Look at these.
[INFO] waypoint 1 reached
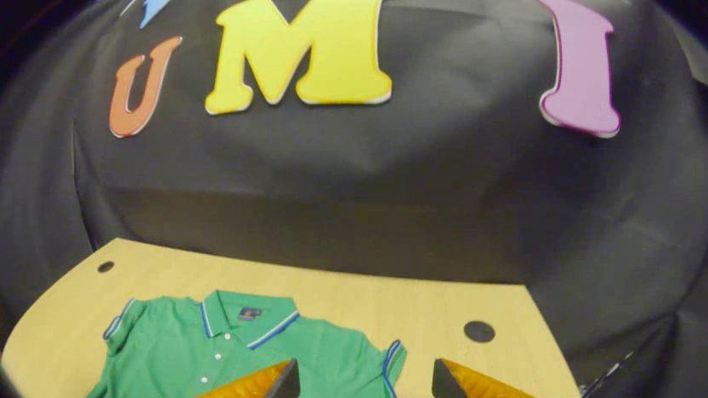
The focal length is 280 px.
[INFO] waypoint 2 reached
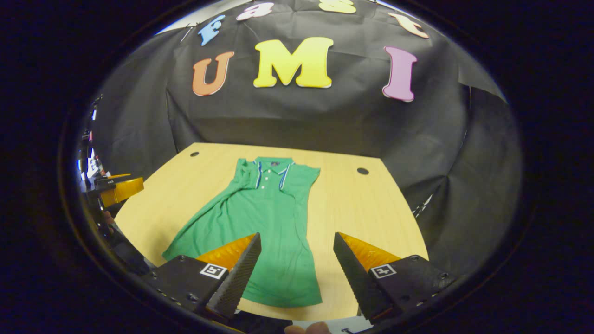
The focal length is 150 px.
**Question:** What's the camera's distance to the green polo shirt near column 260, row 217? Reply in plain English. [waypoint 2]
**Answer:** The green polo shirt near column 260, row 217 is at a depth of 334 mm.

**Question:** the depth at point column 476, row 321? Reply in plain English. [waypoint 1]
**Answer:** From the lens, point column 476, row 321 is about 365 mm away.

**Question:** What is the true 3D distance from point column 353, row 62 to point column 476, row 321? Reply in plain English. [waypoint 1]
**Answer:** The Euclidean distance from point column 353, row 62 to point column 476, row 321 measures 484 mm.

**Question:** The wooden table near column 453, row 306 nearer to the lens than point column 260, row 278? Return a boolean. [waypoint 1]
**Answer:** true

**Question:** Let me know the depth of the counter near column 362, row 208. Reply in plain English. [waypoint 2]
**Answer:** By my estimate, the counter near column 362, row 208 is 367 mm from the camera.

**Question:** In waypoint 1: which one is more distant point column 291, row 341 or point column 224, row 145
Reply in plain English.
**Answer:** Of point column 291, row 341 and point column 224, row 145, the one farther from the camera is point column 224, row 145.

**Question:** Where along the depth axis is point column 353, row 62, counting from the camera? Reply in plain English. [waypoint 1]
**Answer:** In camera coordinates, point column 353, row 62 has a depth of 384 mm.

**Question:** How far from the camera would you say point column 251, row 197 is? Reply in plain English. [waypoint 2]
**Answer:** Point column 251, row 197 has a depth from the camera of 391 mm.

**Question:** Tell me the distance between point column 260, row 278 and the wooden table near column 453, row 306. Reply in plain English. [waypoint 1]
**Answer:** The wooden table near column 453, row 306 lies at a distance from point column 260, row 278 of about 347 mm.

